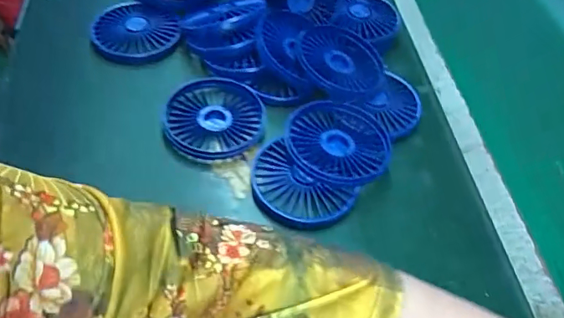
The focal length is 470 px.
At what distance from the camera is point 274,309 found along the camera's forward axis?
0.256 meters

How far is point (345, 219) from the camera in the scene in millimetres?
377

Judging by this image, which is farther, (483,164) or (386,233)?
(483,164)

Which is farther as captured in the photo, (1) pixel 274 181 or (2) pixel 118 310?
(1) pixel 274 181

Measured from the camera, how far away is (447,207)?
390 mm

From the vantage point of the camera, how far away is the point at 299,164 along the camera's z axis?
37.8 cm

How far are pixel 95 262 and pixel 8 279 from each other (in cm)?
3.5

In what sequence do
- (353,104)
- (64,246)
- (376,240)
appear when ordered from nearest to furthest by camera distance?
(64,246) < (376,240) < (353,104)

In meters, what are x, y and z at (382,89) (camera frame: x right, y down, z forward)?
(0.096, -0.066, 0.446)

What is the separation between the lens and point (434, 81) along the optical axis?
47.6 centimetres

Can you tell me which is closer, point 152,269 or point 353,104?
point 152,269

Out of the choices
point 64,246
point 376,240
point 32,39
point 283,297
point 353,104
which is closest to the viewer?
point 64,246

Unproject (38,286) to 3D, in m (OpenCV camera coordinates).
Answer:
(-0.103, 0.054, 0.198)

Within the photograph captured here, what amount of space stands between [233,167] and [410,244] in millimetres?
157

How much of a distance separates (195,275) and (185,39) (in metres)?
0.284

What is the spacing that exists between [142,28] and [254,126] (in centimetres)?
15.7

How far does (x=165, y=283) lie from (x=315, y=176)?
0.177 m

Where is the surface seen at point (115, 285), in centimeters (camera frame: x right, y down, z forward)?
(-7.5, 5.7, 21.0)

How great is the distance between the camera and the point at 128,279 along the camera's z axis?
0.700 ft

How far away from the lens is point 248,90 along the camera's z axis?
426 millimetres

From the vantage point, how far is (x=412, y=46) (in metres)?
0.493

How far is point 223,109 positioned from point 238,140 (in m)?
0.035

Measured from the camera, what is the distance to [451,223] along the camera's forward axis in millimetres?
382
